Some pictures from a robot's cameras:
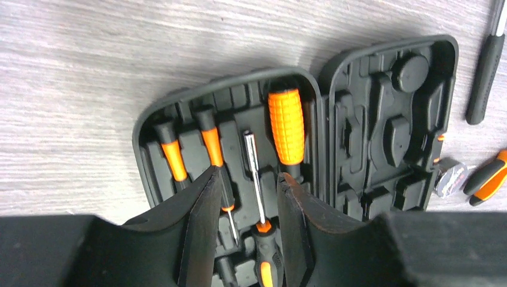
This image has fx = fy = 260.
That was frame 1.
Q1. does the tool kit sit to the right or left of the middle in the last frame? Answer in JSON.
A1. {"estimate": "right"}

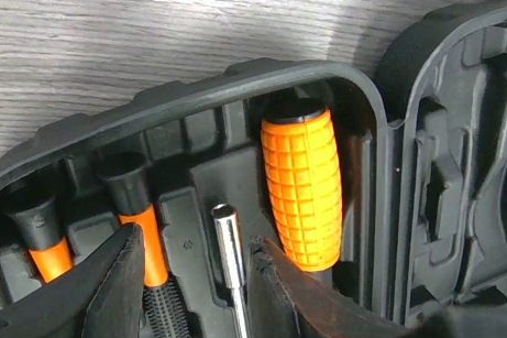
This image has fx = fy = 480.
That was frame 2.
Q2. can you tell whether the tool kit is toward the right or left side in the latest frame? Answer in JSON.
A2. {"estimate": "right"}

